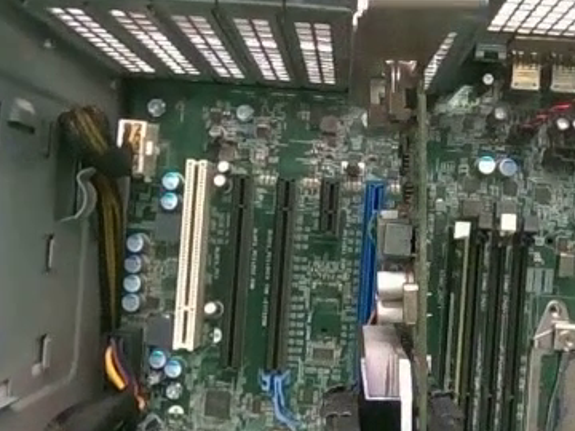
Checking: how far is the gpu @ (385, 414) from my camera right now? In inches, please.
Roughly 5.3 inches.
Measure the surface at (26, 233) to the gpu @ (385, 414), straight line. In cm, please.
Around 15.4 centimetres, point to point.
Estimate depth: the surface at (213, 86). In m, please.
It's about 0.302 metres away.
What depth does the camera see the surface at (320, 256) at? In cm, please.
Estimated at 29.3 centimetres.
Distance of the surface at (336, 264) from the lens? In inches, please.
The surface at (336, 264) sits about 11.5 inches away.
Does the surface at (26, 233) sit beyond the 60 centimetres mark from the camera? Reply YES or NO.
NO.
